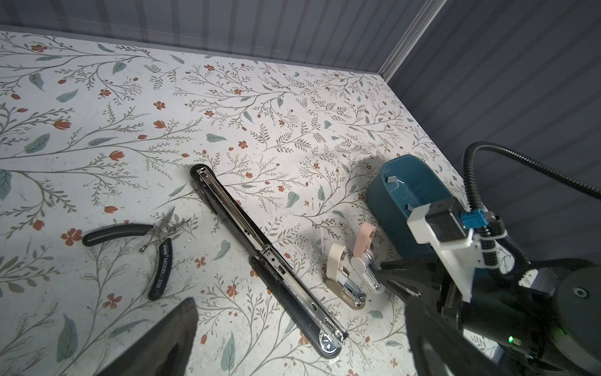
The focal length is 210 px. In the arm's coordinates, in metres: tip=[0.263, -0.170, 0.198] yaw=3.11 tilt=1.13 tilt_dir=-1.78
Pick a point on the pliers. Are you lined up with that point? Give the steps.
Pliers: at (163, 230)
Where the gripper would land if lowered vertically: (240, 336)
Error right in the picture ≈ -0.105 m
Error up in the picture ≈ 0.097 m
Picture right, in the arm's axes = (cos(yaw), sin(yaw)) = (cos(3.11), sin(3.11)) = (-1.000, 0.032)
Picture up, in the arm's axes = (-sin(yaw), cos(yaw)) = (-0.032, -1.000)
Move = error right × picture right + error up × picture up = -0.105 × (-1.000, 0.032) + 0.097 × (-0.032, -1.000) = (0.102, -0.100) m
New position = tip + move = (0.263, -0.170) + (0.102, -0.100) = (0.365, -0.270) m
Length of the move = √(0.102² + (-0.100)²) = 0.143 m
Lined up (within 0.02 m)? 0.143 ≥ 0.02, so no
